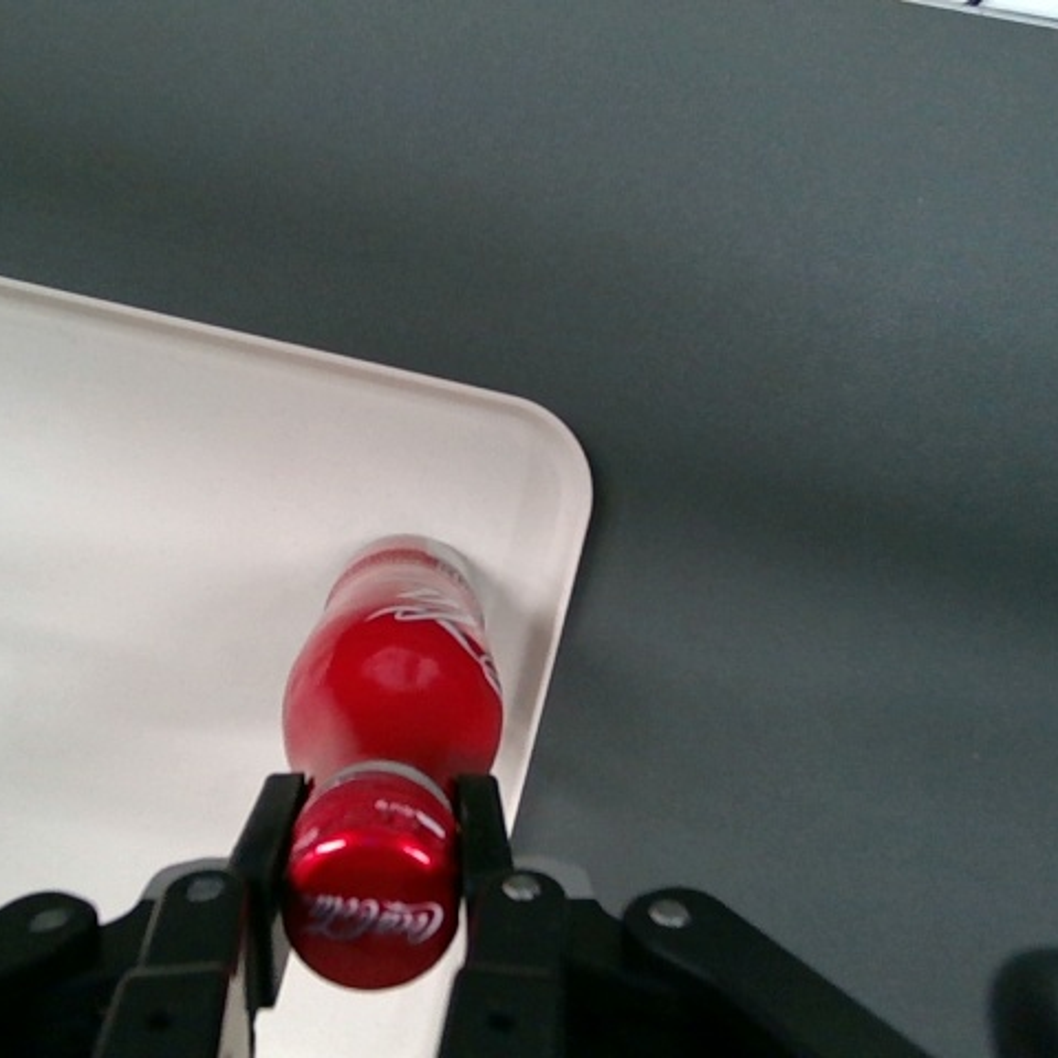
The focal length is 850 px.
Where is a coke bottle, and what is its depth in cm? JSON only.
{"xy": [393, 706], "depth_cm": 16.8}
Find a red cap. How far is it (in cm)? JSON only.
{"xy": [373, 869], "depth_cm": 12.1}
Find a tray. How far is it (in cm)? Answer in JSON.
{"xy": [34, 530], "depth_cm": 31.0}
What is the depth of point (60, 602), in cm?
31.0
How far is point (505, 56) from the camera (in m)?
0.303
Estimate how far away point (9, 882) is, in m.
0.313
